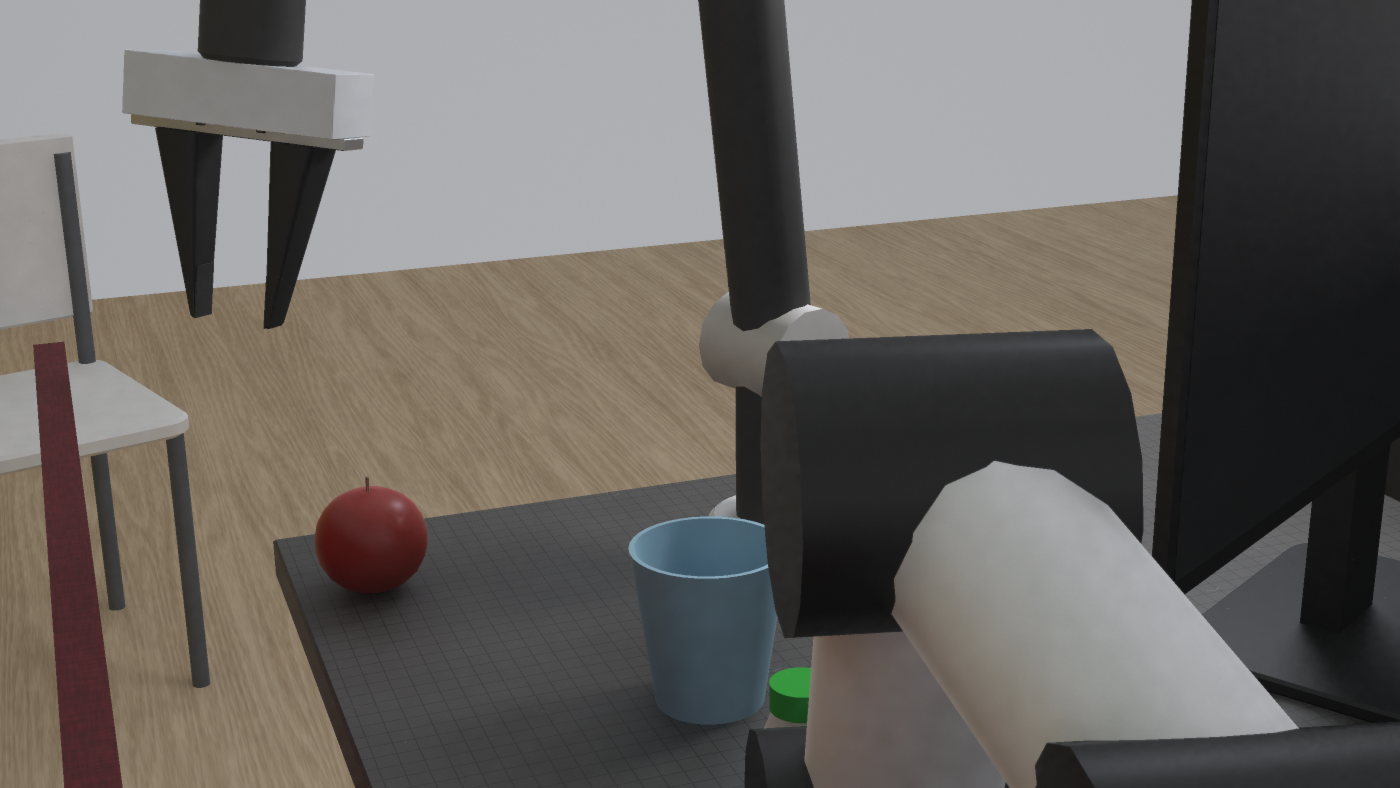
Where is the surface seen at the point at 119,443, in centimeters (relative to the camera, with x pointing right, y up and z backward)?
(-88.0, -7.5, -272.3)

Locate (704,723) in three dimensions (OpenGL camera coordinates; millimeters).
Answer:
(3, -188, -1023)

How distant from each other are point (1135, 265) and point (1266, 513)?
15.496ft

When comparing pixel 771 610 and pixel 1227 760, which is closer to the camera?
pixel 1227 760

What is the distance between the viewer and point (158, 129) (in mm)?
922

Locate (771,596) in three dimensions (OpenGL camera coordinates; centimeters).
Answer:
(4.0, -11.4, -100.7)

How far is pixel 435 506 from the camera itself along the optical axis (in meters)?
3.667

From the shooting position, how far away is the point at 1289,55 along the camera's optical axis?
84.8 centimetres

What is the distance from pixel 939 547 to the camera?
56.1 cm

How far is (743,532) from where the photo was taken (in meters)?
1.060

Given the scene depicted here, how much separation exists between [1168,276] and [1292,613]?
4.409 m

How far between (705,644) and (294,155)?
1.133ft

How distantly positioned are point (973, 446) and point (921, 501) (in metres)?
0.025

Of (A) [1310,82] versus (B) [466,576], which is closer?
(A) [1310,82]

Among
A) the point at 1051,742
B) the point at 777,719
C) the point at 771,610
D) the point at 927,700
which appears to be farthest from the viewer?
the point at 771,610

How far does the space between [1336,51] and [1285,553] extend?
1.442ft

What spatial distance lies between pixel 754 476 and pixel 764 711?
21.2 cm

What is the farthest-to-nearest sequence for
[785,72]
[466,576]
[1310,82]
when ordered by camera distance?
[466,576]
[785,72]
[1310,82]

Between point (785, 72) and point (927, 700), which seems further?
point (785, 72)

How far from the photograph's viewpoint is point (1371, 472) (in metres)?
1.091

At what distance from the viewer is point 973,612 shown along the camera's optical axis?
0.544 m

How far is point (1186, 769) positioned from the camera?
1.537ft

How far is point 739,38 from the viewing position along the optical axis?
109.7 centimetres
